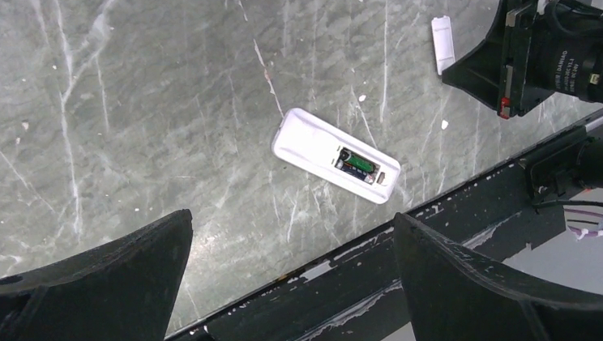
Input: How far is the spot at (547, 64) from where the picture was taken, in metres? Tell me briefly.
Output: The z-distance from the camera to the spot at (547, 64) is 0.252 metres.
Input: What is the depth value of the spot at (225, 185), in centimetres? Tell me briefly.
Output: From the lens, the spot at (225, 185) is about 31.9 centimetres away.
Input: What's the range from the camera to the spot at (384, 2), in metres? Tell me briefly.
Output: The distance from the camera to the spot at (384, 2) is 0.349 metres.
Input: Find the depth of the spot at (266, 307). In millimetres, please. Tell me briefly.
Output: The spot at (266, 307) appears at a camera distance of 343 millimetres.
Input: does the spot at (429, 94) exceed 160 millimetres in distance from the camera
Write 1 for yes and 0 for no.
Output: 1
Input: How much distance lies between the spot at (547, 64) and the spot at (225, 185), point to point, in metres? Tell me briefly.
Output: Between the spot at (547, 64) and the spot at (225, 185), the distance is 0.273 metres.
